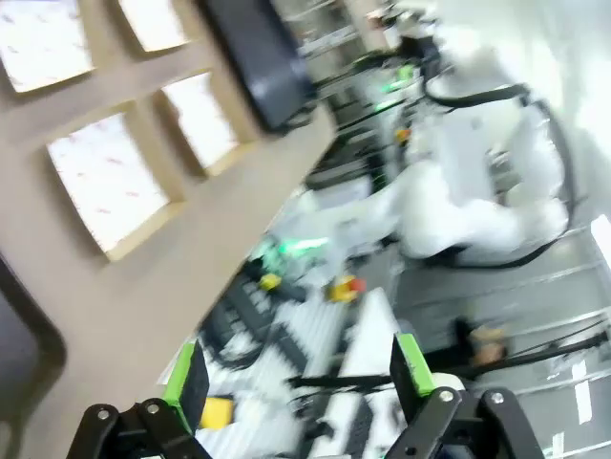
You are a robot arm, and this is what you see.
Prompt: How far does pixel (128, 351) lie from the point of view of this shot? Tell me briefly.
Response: Roughly 0.32 m from the viewpoint.

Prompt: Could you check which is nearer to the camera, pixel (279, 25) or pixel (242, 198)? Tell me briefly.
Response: Pixel (242, 198).

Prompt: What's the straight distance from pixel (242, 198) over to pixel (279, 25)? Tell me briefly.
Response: Roughly 0.48 m.

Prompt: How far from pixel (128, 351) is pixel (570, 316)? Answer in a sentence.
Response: It comes to 3.27 m.

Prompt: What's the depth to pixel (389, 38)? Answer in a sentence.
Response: The depth is 2.18 m.

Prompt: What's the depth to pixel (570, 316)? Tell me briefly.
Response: Roughly 2.33 m from the viewpoint.

